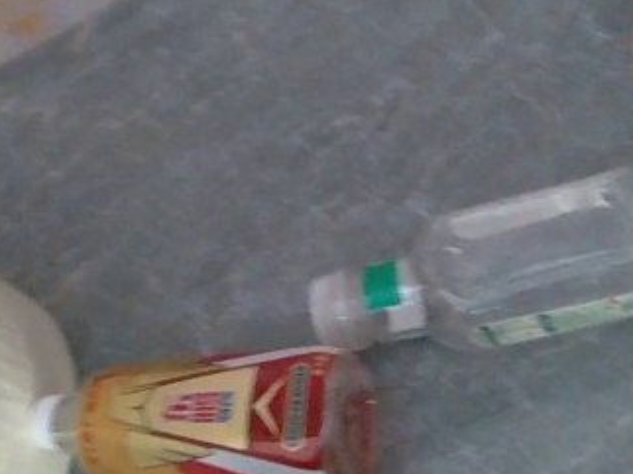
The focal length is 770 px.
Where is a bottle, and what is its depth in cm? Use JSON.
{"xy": [563, 258], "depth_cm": 33.2}
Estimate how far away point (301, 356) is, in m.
0.35
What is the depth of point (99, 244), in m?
0.52
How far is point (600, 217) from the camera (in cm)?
33.3
